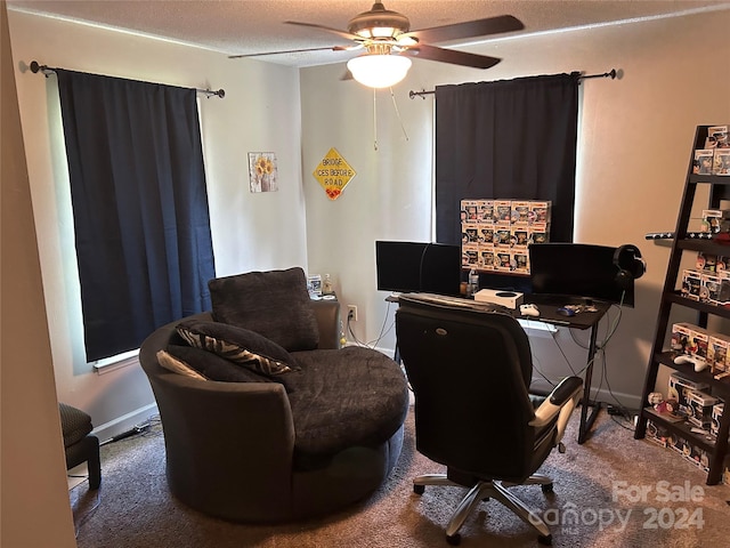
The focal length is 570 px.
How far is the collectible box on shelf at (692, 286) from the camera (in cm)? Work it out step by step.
Edges: (691, 269), (691, 298)
True size ≈ 15.1 cm
Size in the image = 298 - 269 = 29 px
Distance from the camera = focal length · true size / size in the image = 570 · 15.1 / 29 = 296.8 cm
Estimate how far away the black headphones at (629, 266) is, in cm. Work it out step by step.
Edges: (622, 244), (634, 282)
True size ≈ 21.6 cm
Size in the image = √((634 - 622)² + (282 - 244)²) = 40 px
Distance from the camera = focal length · true size / size in the image = 570 · 21.6 / 40 = 307.8 cm
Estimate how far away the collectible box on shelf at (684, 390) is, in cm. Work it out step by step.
Edges: (674, 372), (707, 406)
True size ≈ 25.1 cm
Size in the image = √((707 - 674)² + (406 - 372)²) = 47 px
Distance from the camera = focal length · true size / size in the image = 570 · 25.1 / 47 = 304.4 cm
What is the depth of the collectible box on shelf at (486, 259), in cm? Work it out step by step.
Edges: (486, 249), (486, 270)
True size ≈ 13.7 cm
Size in the image = 270 - 249 = 21 px
Distance from the camera = focal length · true size / size in the image = 570 · 13.7 / 21 = 371.9 cm
